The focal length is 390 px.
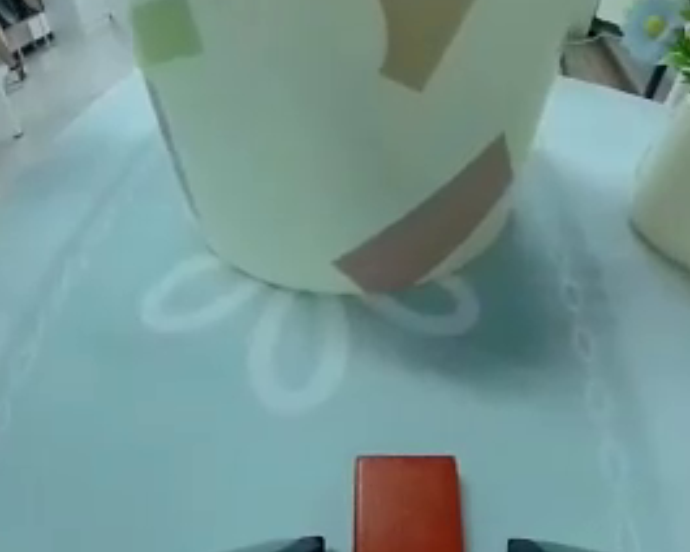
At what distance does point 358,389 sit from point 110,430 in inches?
3.72

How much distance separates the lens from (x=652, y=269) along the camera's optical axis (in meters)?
0.171

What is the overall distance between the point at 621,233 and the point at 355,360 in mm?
169

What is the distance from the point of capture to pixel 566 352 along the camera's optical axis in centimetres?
14.0

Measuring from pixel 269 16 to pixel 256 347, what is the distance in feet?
0.361

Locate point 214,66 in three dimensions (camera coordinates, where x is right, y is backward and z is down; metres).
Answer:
(-0.038, -0.108, -0.059)

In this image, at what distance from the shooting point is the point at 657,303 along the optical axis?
0.508ft

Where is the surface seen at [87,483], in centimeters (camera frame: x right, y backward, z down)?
(-9.5, -11.8, 6.8)

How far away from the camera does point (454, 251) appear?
0.162 metres

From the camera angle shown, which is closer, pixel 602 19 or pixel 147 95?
pixel 147 95

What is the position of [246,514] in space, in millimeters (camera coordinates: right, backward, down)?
(-34, -110, 73)

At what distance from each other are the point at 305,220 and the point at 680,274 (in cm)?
19.8

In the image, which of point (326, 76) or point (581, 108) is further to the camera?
point (581, 108)

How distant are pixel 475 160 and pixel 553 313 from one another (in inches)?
3.03

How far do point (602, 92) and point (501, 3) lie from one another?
0.340 metres

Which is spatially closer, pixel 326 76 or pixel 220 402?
pixel 326 76

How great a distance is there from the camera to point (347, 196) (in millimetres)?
130

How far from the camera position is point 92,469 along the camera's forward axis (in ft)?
0.399

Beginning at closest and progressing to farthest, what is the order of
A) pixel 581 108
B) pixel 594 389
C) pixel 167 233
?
pixel 594 389
pixel 167 233
pixel 581 108

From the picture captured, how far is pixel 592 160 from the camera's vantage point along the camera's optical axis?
0.241 m

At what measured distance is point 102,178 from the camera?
0.242m

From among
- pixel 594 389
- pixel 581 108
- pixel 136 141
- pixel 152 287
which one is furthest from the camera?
pixel 581 108

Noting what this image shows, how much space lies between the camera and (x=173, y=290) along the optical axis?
0.572ft
